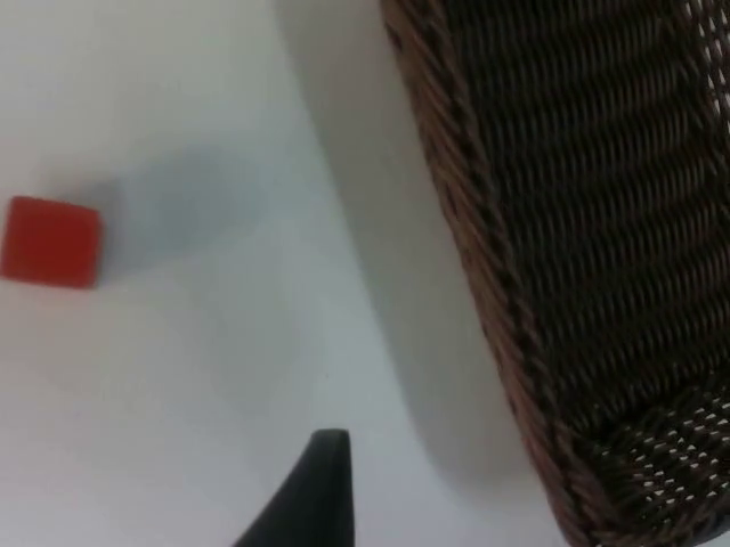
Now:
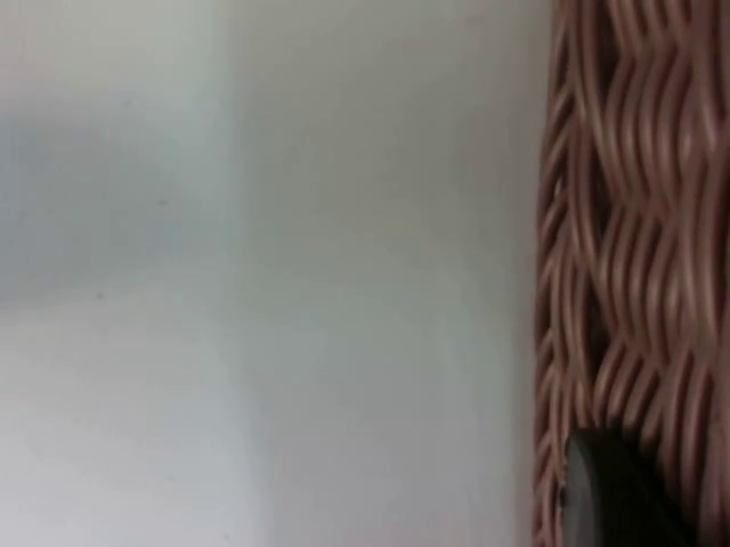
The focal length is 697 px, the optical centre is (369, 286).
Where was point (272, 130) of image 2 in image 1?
[333, 134]
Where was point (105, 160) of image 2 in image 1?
[251, 156]
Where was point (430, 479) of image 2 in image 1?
[449, 336]
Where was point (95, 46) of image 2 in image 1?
[243, 99]
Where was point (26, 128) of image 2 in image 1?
[213, 142]
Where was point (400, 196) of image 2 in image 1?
[406, 165]
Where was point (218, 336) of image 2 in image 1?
[316, 250]
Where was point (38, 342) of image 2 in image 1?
[223, 256]
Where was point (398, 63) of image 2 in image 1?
[395, 93]
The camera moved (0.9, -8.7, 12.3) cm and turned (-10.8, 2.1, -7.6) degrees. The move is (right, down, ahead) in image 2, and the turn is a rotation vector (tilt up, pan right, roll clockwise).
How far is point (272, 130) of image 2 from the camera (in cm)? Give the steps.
In image 1: (333, 134)
Lens distortion: small
Corrected for the turn = (333, 134) rotated by (10.8, -2.1, 7.6) degrees = (335, -17)
Shift in y = -17 − 130 = -147 px
Pixels from centre = -17 − 286 = -303 px
Depth = (focal length × move down − pixels from centre × move ahead) / shift = (697 × (-8.7) − (-303) × 12.3) / (-147) = (-6063.9 − (-3726.9)) / (-147) = -2337 / (-147) = 15.9 cm
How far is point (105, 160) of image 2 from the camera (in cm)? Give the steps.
In image 1: (251, 156)
Lens distortion: small
Corrected for the turn = (251, 156) rotated by (10.8, -2.1, 7.6) degrees = (245, -5)
Shift in y = -5 − 160 = -165 px
Pixels from centre = -5 − 286 = -291 px
Depth = (focal length × move down − pixels from centre × move ahead) / shift = (697 × (-8.7) − (-291) × 12.3) / (-165) = (-6063.9 − (-3579.3)) / (-165) = -2484.6 / (-165) = 15.1 cm
